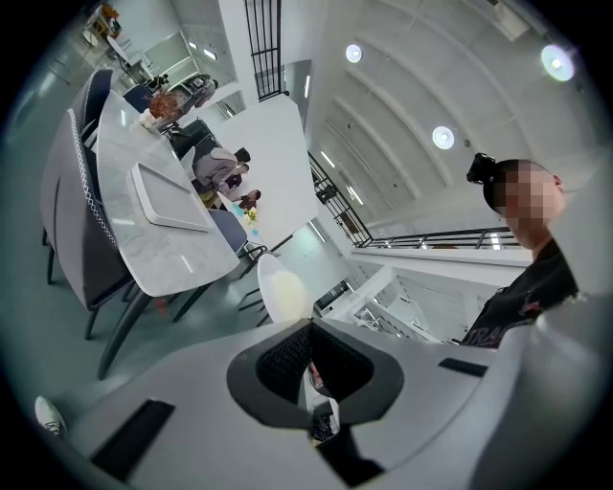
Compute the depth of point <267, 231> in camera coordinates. ~3181 millimetres.
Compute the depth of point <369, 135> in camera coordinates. ~3995 millimetres.
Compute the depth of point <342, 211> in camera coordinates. ~5073 millimetres.
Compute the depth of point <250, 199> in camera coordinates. ~2807 millimetres.
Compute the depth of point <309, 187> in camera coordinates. ~3381 millimetres.
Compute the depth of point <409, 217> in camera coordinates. ~4120 millimetres.
